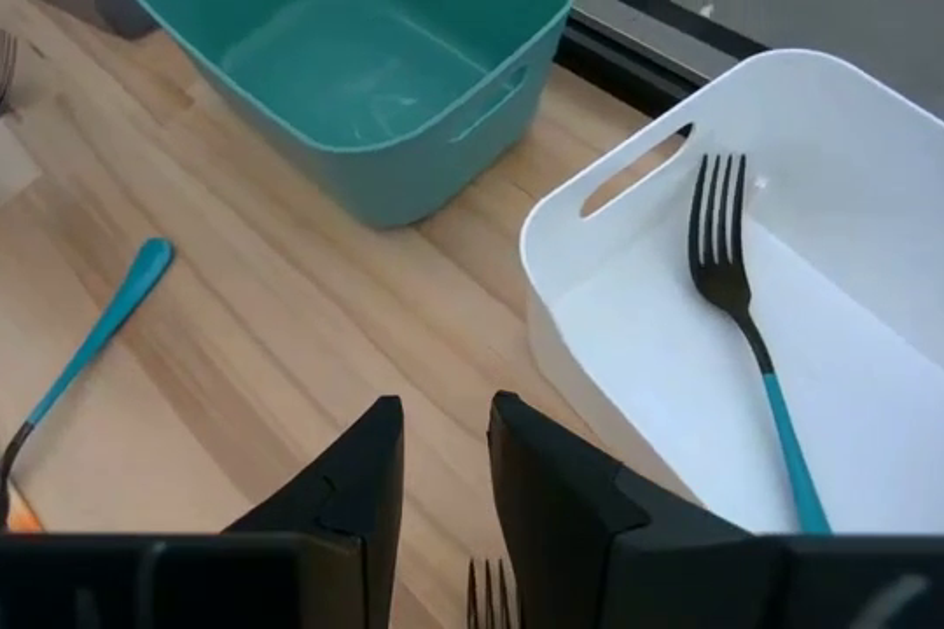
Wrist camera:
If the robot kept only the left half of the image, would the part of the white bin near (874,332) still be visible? no
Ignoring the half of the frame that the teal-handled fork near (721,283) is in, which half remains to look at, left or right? left
